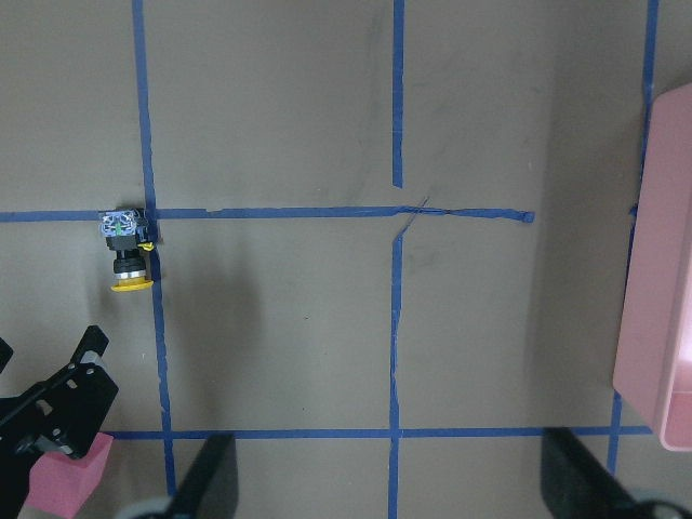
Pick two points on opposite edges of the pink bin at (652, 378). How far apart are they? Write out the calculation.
Actual size ≈ 29.6 cm
Edge pixels: (653, 105), (653, 429)
Size in the image = 429 - 105 = 324 px
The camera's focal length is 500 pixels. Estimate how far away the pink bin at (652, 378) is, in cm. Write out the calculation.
Distance = focal length · actual size / size in the image = 500 · 29.6 / 324 = 45.7 cm
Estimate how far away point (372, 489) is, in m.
0.542
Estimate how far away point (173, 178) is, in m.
0.484
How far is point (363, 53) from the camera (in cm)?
46.2
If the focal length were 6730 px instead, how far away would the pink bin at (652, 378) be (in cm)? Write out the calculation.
Distance = focal length · actual size / size in the image = 6730 · 29.6 / 324 = 614.8 cm
